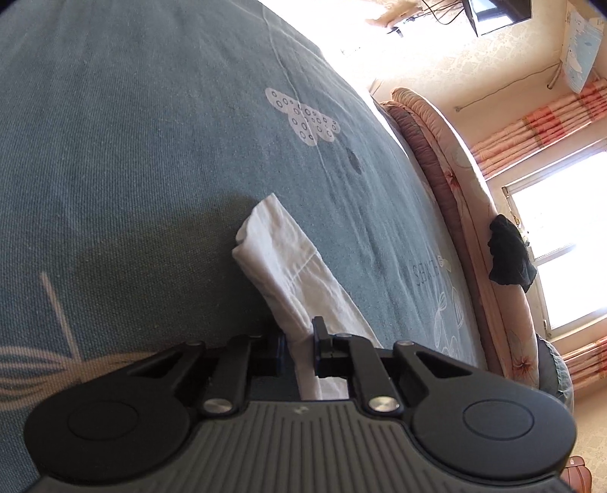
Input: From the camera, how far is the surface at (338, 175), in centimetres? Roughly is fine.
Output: The surface at (338, 175) is at a depth of 30 centimetres.
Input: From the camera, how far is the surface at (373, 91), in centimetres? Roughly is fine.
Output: The surface at (373, 91) is at a depth of 147 centimetres.
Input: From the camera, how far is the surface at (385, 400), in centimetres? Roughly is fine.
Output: The surface at (385, 400) is at a depth of 6 centimetres.
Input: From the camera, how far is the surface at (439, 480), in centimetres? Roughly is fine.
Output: The surface at (439, 480) is at a depth of 4 centimetres.
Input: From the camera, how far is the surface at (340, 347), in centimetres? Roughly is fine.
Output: The surface at (340, 347) is at a depth of 10 centimetres.
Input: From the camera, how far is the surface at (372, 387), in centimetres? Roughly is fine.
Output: The surface at (372, 387) is at a depth of 7 centimetres.
